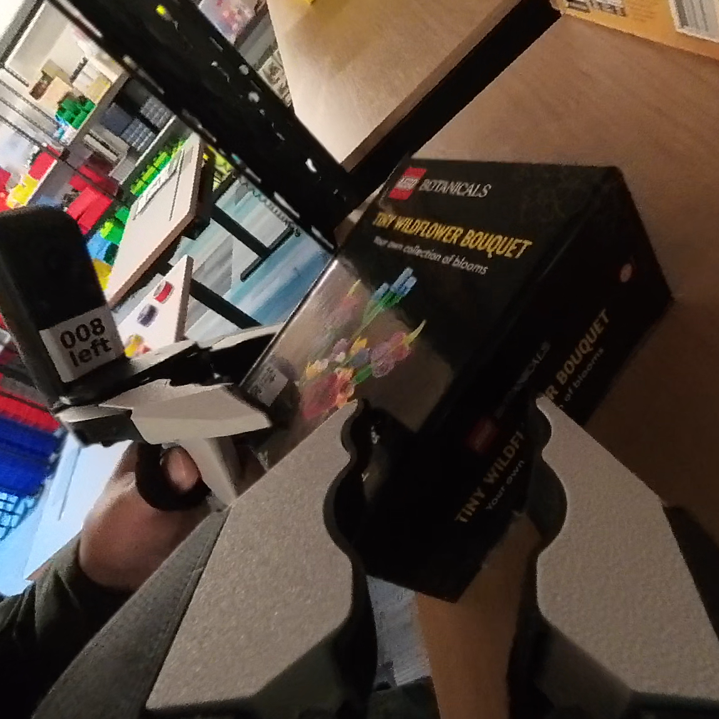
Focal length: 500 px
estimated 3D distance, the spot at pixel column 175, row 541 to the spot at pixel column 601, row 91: 322 millimetres
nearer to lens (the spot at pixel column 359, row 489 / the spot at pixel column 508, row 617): the spot at pixel column 359, row 489
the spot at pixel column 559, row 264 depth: 138 millimetres
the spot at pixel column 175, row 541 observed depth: 288 millimetres
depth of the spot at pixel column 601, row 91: 257 millimetres
